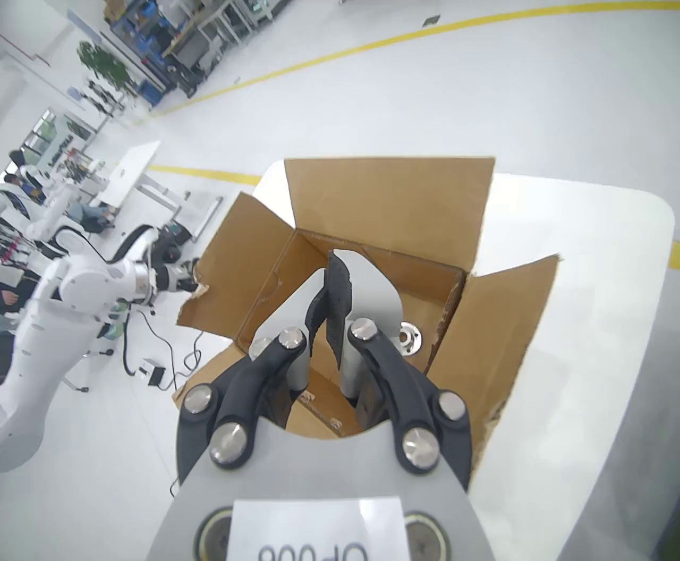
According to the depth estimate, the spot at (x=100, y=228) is 11 feet from the camera.
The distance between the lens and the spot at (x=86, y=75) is 15 feet.
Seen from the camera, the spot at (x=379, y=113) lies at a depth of 6 feet.
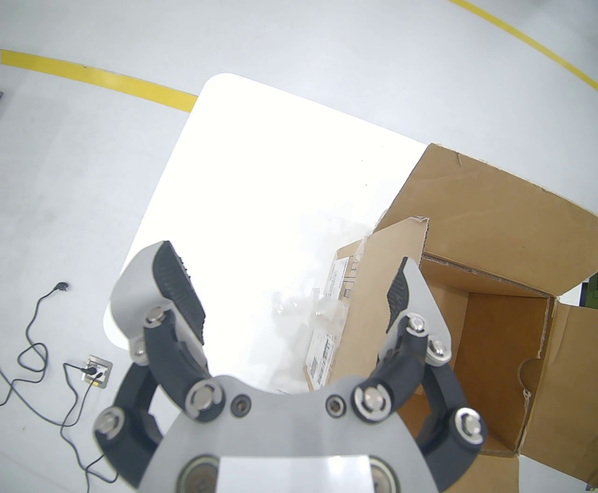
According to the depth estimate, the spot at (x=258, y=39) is 2 feet from the camera.
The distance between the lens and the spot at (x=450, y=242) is 1 foot.
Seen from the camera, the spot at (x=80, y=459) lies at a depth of 1 foot.
